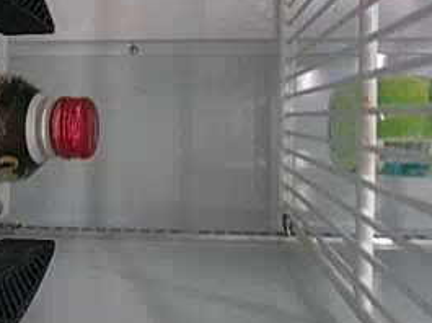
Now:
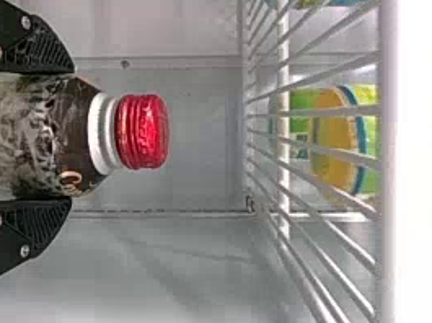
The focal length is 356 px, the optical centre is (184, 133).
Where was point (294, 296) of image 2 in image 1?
out of view
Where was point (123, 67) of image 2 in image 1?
[131, 53]
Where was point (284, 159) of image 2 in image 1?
[369, 176]
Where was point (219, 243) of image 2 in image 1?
[257, 284]
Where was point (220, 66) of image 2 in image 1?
[250, 52]
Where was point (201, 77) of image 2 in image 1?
[226, 66]
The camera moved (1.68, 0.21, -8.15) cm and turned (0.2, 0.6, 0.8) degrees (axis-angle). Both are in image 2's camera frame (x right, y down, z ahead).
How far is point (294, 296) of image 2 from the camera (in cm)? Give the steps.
In image 1: out of view, so can't triangulate
Depth ~ 22.0 cm
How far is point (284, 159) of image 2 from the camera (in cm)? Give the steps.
In image 1: (369, 176)
Lens distortion: small
With the camera's turn undone = (369, 176) rotated by (-0.2, -0.6, -0.8) degrees = (365, 174)
Disparity in x = 365 - 284 = 81 px
Pixels from centre = 365 - 184 = 181 px
Depth = (focal length * move right - pixels from centre * move ahead) / disparity = (356 * 1.68 - 181 * (-8.15)) / 81 = (598.08 - (-1475.15)) / 81 = 2073.23 / 81 = 25.6 cm
